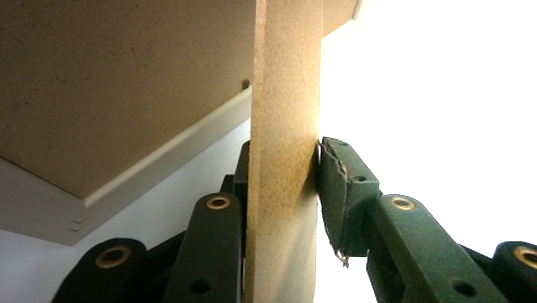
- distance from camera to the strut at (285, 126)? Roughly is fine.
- 79 millimeters.
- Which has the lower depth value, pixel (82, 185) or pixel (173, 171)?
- Pixel (82, 185).
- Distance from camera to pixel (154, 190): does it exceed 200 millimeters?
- No.
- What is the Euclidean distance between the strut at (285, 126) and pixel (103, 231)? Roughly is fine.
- 133 millimeters.
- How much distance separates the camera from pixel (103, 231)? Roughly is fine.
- 153 millimeters.
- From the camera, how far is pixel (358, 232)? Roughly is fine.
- 78 millimeters.
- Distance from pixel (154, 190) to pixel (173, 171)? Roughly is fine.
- 17 millimeters.
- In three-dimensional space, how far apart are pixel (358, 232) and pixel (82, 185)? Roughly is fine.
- 129 millimeters.
